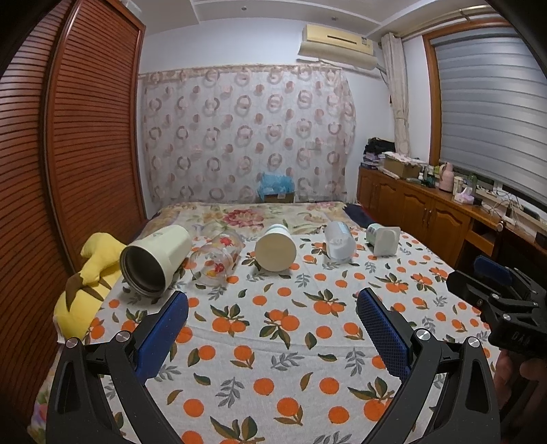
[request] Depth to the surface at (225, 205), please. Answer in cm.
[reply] 151.4 centimeters
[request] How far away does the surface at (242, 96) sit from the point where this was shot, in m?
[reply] 1.809 meters
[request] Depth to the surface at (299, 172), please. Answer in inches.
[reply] 86.8 inches
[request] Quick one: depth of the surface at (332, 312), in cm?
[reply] 27.2 centimeters
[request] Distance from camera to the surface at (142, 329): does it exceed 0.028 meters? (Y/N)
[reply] Y
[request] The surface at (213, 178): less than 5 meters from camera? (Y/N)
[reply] Y
